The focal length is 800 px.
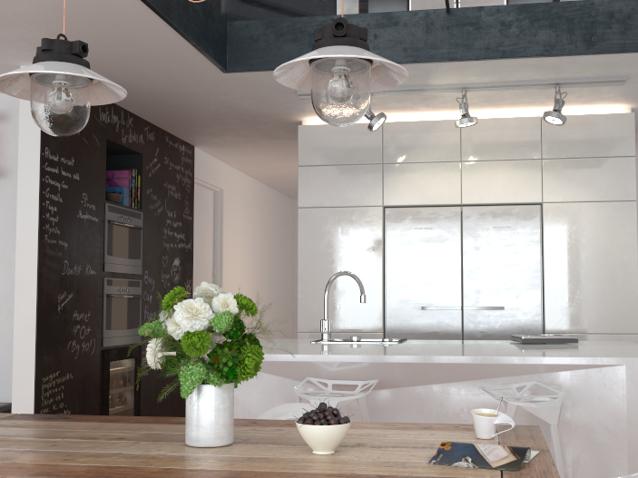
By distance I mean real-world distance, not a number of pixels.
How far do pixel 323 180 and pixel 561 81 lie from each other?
1852mm

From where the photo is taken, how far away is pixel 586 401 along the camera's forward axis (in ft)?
11.9

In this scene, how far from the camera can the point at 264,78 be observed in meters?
5.00

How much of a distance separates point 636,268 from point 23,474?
181 inches

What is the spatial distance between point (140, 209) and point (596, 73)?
334 centimetres

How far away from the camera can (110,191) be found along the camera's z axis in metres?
5.82

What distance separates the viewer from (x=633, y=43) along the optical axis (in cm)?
437

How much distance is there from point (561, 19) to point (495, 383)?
2.10 metres

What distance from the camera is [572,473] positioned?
11.9 feet

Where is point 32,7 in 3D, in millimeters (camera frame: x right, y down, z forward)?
(-1344, -1085, 3858)

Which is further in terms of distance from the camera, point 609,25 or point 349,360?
point 609,25

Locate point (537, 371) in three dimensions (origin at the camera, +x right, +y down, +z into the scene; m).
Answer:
(1.02, 0.62, 3.70)

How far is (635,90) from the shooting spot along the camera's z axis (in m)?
5.18

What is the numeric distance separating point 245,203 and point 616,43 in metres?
4.96

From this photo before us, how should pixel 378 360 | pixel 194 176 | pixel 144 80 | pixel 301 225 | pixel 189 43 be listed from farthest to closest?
pixel 194 176, pixel 301 225, pixel 144 80, pixel 189 43, pixel 378 360

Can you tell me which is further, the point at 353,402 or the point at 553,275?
the point at 553,275

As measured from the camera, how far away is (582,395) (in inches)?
143

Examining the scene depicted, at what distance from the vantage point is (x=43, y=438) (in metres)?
2.33

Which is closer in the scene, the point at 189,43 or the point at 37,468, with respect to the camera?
the point at 37,468

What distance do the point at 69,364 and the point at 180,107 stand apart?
194 cm

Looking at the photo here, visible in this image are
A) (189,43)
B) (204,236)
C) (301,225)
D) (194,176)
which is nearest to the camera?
(189,43)

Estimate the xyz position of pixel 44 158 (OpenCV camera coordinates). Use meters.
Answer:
(-1.59, -0.47, 4.76)

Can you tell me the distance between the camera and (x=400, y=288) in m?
5.76
